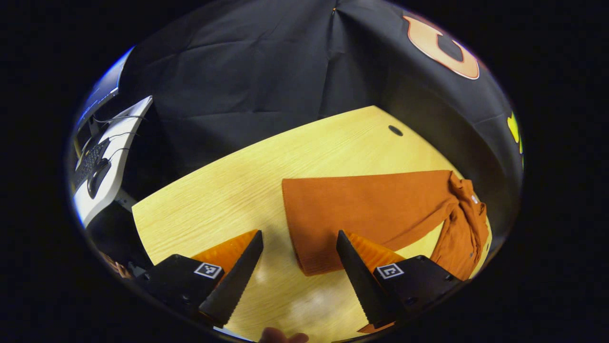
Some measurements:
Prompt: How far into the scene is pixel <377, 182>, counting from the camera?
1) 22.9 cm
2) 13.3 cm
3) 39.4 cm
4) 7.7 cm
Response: 1)

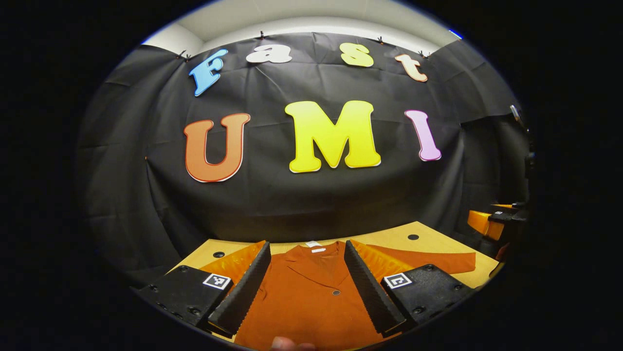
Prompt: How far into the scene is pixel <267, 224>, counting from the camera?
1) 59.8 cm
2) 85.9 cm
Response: 1)

